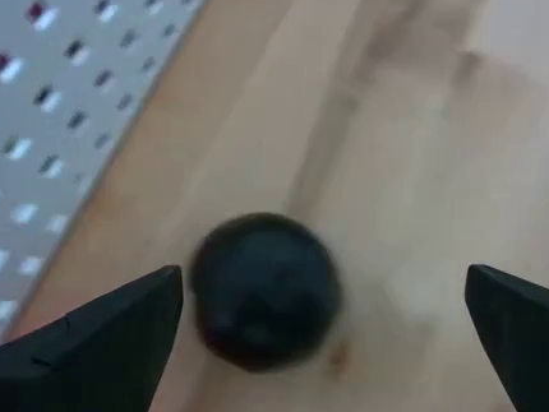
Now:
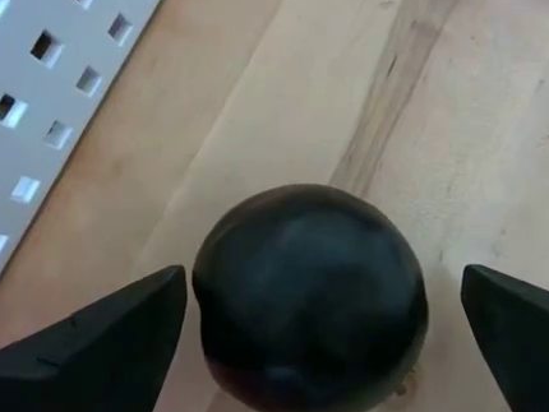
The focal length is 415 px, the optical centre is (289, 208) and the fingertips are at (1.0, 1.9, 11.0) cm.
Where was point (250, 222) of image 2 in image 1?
[219, 242]
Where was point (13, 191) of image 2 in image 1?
[46, 226]
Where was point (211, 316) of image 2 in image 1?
[200, 302]
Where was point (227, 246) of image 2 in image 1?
[204, 259]
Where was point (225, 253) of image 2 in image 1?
[202, 264]
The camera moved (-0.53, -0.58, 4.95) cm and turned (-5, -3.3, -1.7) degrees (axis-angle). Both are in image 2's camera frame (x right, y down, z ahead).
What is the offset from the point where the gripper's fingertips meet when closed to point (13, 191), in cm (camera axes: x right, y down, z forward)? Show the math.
Same point in image 1: (46, 226)
Lens distortion: small
Without the rotation = (46, 226) rotated by (5, 3.3, 1.7) degrees = (77, 183)
Parallax in x = 77 - 13 = 64 px
Pixels from centre = 77 - 289 = -212 px
Depth = (focal length * move right - pixels from centre * move ahead) / parallax = (415 * (-0.53) - (-212) * 4.95) / 64 = (-219.95 - (-1049.4)) / 64 = 829.45 / 64 = 13.0 cm
Right of the camera: about -8.8 cm
Down from the camera: about -0.5 cm
From the fingertips = (right, down, depth) - fingertips = (-8.8, -0.5, 13.0) - (1.0, 1.9, 11.0) = (-9.8, -2.4, 2.0) cm
Would the fingertips close on that exact spot? no
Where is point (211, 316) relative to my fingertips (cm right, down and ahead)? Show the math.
Same point in image 1: (200, 302)
Lens distortion: small
Without the rotation = (200, 302) rotated by (5, 3.3, 1.7) degrees = (224, 262)
Parallax in y = 262 - 316 = -54 px
Pixels from centre = 262 - 208 = 54 px
Depth = (focal length * move down - pixels from centre * move ahead) / parallax = (415 * (-0.58) - 54 * 4.95) / (-54) = (-240.7 - 267.3) / (-54) = -508 / (-54) = 9.4 cm
Right of the camera = (x - centre x) * depth / focal length = (211 - 289) * 9.4 / 415 = -1.8 cm
Down from the camera = (y - centre y) * depth / focal length = (316 - 208) * 9.4 / 415 = 2.4 cm
From the fingertips = (right, down, depth) - fingertips = (-1.8, 2.4, 9.4) - (1.0, 1.9, 11.0) = (-2.8, 0.5, -1.6) cm
Would the fingertips close on that exact spot? maybe
